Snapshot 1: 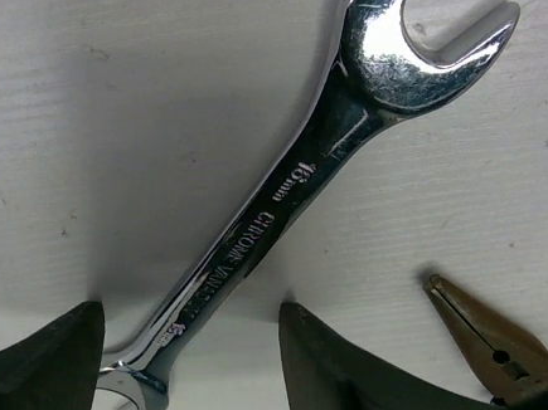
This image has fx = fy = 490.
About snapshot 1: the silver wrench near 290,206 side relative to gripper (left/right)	right
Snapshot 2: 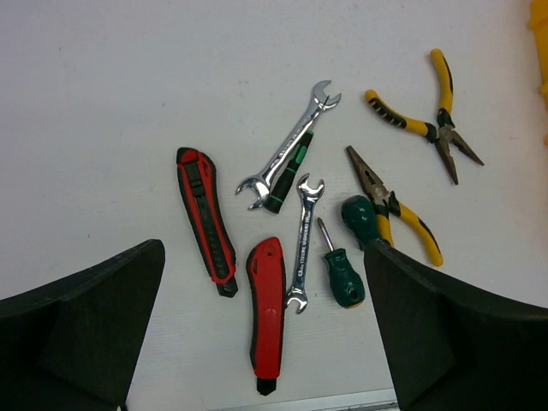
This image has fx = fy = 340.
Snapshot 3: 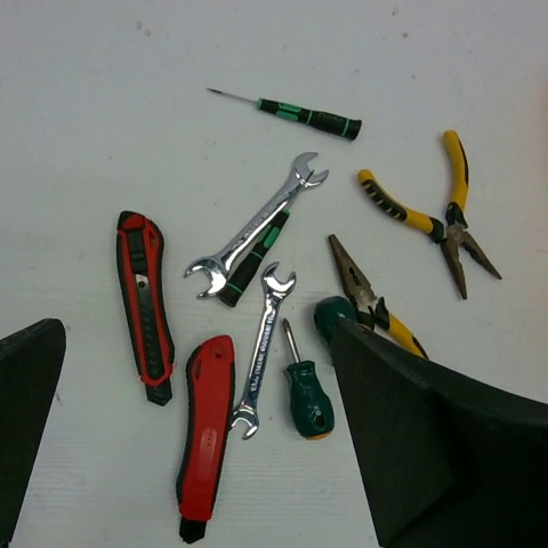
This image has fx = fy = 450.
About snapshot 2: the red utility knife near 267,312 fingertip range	200 millimeters
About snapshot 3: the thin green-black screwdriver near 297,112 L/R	right
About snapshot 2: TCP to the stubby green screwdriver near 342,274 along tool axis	80 millimeters
